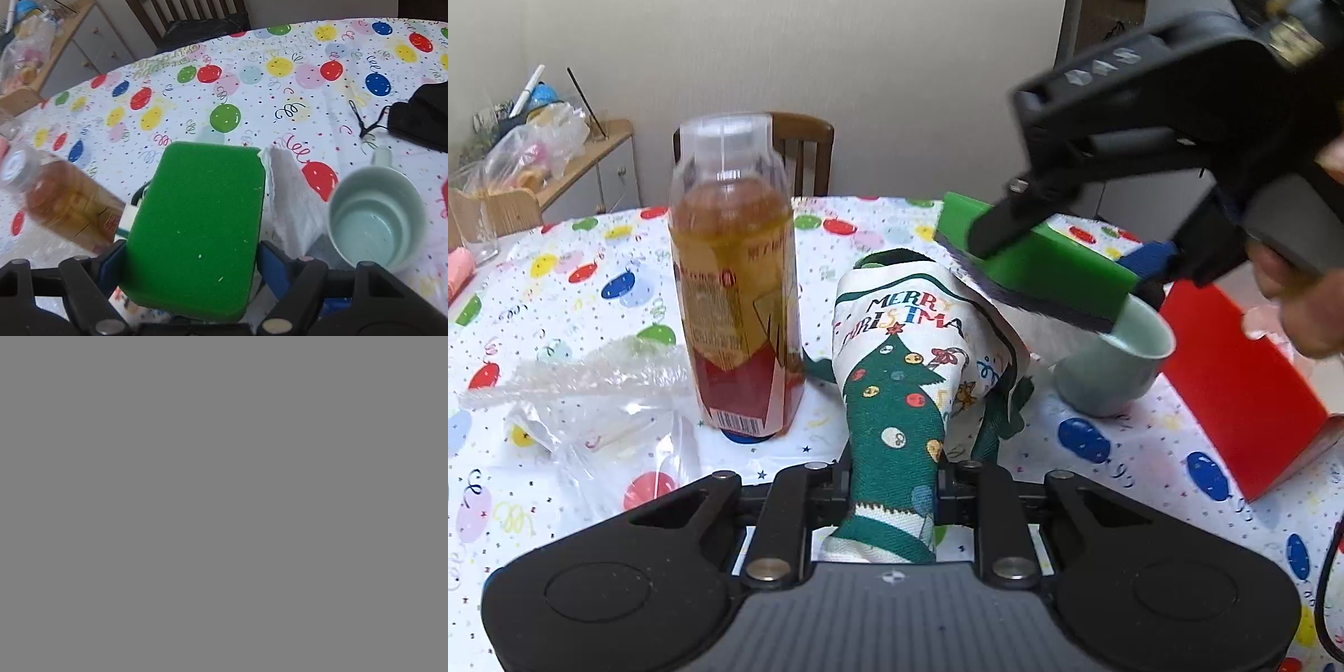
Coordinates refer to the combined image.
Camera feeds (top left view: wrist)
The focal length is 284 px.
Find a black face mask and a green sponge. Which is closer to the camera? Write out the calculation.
Black face mask: at (436, 117), depth ≈ 23.5 cm
Green sponge: at (201, 224), depth ≈ 13.7 cm
Depths: 13.7 < 23.5
Answer: green sponge
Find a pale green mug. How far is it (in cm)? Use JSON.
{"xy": [378, 217], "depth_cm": 22.4}
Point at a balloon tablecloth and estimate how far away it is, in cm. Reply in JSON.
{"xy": [277, 71], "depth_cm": 37.6}
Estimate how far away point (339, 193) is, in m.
0.20
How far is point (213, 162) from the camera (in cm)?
15.4
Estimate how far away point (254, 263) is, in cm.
12.5
